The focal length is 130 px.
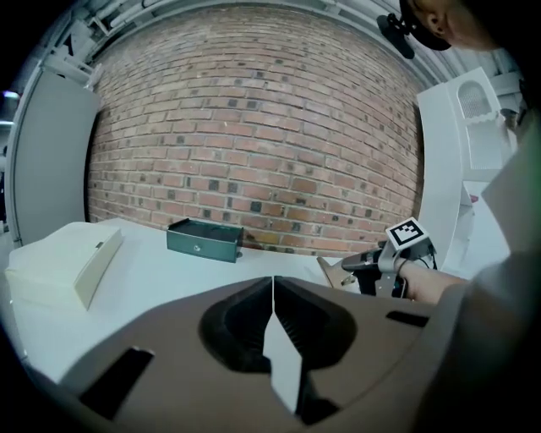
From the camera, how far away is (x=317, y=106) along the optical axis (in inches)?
17.40

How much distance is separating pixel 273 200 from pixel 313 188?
0.173 m

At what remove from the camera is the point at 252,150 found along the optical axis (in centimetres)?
46.5

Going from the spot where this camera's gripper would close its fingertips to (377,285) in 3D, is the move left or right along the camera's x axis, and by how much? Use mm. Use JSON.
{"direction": "right", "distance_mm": 179}

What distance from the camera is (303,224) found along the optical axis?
1.748 ft

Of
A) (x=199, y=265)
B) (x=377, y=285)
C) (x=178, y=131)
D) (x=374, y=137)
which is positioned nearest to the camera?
(x=377, y=285)

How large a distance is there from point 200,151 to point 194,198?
0.192m

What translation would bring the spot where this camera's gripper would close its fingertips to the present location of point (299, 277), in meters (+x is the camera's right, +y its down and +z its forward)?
(0.081, 0.142, 0.258)

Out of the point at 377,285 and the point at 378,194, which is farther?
the point at 378,194

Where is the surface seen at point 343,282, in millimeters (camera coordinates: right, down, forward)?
(175, 162, 263)

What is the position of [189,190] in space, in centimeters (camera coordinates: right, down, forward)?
(-33.6, -10.0, 47.3)

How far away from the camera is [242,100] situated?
417 mm

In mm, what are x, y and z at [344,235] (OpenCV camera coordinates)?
(351, 99, 557)

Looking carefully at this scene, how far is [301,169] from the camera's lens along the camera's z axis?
492 mm

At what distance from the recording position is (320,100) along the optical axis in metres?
0.435

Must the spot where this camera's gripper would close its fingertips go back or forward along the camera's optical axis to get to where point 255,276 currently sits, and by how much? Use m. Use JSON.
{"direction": "forward", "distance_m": 0.231}

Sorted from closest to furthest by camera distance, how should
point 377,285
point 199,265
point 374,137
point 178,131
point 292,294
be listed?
point 292,294, point 377,285, point 199,265, point 178,131, point 374,137

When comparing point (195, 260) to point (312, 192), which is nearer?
point (195, 260)

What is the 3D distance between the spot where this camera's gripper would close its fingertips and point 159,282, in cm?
30.8

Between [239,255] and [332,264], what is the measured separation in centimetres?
37.4

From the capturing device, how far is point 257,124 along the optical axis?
445 mm

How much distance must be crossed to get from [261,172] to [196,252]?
0.371 meters

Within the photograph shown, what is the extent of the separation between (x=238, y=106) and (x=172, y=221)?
56.7 centimetres

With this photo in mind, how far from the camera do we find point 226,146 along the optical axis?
45.4cm

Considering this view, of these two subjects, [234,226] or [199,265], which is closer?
[199,265]

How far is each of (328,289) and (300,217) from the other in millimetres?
464

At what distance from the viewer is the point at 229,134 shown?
445 mm
